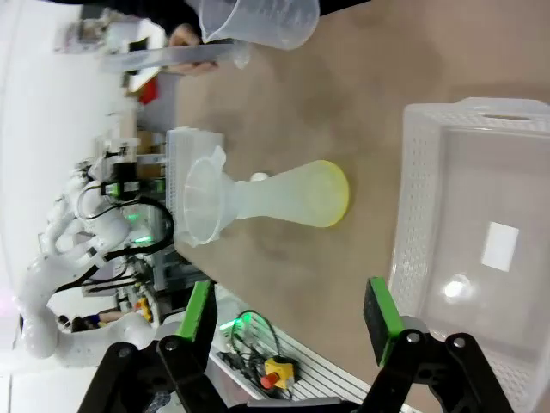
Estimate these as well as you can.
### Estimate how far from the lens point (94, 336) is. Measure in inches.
roughly 29.4 inches

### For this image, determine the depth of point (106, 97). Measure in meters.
roughly 3.807 meters

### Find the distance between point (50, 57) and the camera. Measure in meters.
roughly 3.020 meters

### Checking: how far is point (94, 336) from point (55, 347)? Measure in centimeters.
roughly 13.2 centimeters

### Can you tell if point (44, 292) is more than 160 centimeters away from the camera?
no

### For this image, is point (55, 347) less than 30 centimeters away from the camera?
no

